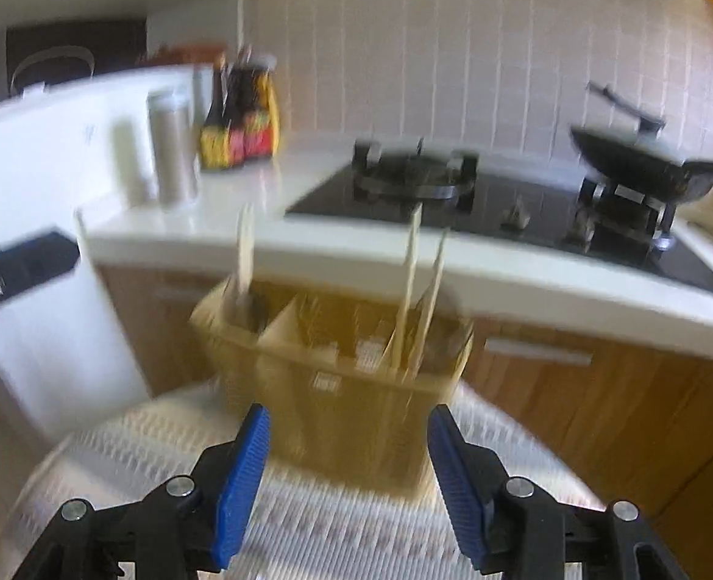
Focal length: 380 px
What distance is the caddy seen at (334, 391) from the camera at?
A. 216 mm B. 422 mm
A

Depth reading at the spot at (256, 562)?
A. 222 mm B. 114 mm
A

Say the depth of the spot at (562, 138).
A. 759 mm B. 352 mm
A

Tell me the distance between the spot at (44, 388) and the caddy seen at (334, 391).
A. 125 mm B. 260 mm C. 538 mm D. 60 mm
C

The spot at (313, 518): less than 200 mm from camera?
A. No B. Yes
A

Quick one: depth of the spot at (493, 234)?
A. 228 mm B. 450 mm C. 116 mm D. 885 mm
B

Depth of the spot at (181, 289) from the viewer?
A. 1203 mm B. 778 mm C. 503 mm D. 1859 mm
C

farther from camera: the spot at (44, 388) than the spot at (198, 50)?
A. No B. Yes
A

